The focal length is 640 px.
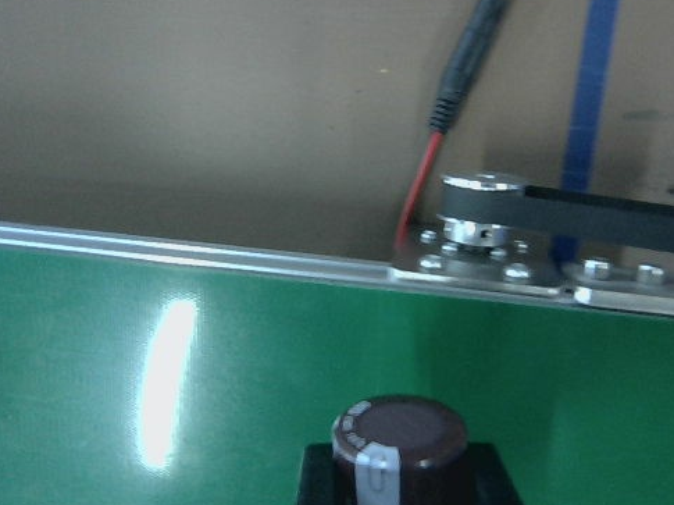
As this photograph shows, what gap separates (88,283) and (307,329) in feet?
0.22

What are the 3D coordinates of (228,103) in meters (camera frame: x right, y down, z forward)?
(-0.040, -0.056, 0.240)

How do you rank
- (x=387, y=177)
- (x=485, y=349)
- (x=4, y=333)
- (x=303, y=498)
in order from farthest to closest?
(x=387, y=177)
(x=4, y=333)
(x=485, y=349)
(x=303, y=498)

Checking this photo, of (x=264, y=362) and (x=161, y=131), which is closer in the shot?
(x=264, y=362)

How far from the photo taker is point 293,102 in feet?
0.77

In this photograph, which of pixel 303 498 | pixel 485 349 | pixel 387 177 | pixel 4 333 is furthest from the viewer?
pixel 387 177

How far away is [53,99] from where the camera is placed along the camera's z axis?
252 mm

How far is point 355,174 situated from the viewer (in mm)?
239

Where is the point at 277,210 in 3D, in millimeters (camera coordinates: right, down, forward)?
(-23, -16, 247)

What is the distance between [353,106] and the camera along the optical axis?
0.23m

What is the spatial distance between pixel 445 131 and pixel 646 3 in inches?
3.04

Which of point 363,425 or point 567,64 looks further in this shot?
point 567,64

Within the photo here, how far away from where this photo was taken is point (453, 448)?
134mm

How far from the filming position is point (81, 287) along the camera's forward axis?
191 millimetres

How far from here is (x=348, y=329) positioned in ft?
0.59

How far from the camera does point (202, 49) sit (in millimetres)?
237

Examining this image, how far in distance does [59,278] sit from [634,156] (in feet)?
0.63

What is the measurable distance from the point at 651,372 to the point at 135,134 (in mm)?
196

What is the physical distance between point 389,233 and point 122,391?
4.24 inches

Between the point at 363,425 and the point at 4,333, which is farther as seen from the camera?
the point at 4,333

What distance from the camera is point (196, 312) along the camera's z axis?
186 millimetres

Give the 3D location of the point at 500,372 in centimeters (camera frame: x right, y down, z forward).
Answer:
(4.5, 3.3, 17.5)

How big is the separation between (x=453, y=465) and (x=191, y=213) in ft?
0.52
